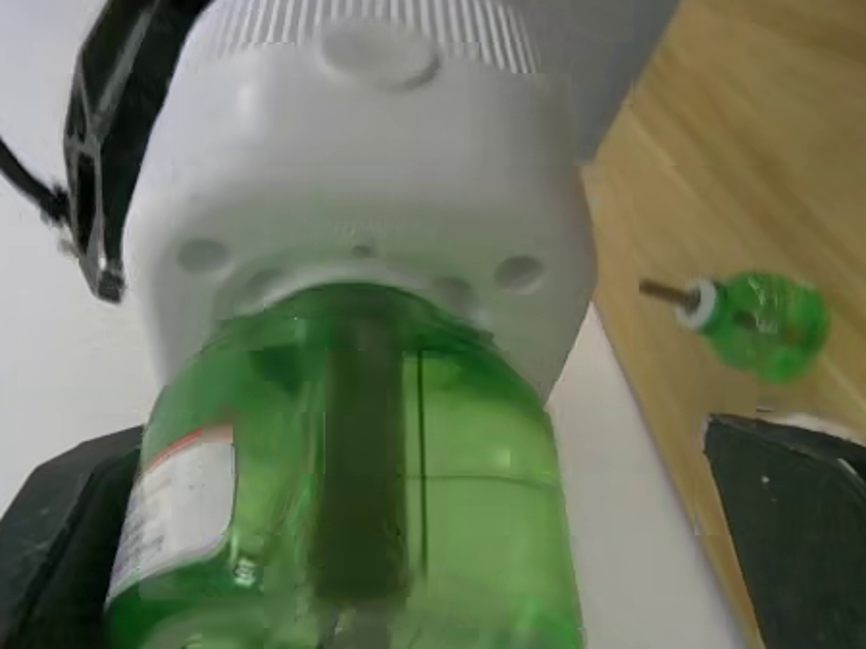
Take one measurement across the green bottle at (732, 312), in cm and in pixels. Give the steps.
Real span ≈ 3.5 cm
Opposite edges: (715, 350), (752, 272)
Span in pixels = sqrt((752 - 715)^2 + (350 - 272)^2) = 86 px
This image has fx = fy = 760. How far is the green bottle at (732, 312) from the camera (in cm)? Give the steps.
Distance = focal length * real span / span in pixels = 760 * 3.5 / 86 = 30.9 cm
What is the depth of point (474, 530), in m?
0.07
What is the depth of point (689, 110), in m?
0.46
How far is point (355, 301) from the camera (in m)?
0.08
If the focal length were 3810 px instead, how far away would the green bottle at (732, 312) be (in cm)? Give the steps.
Distance = focal length * real span / span in pixels = 3810 * 3.5 / 86 = 155.1 cm
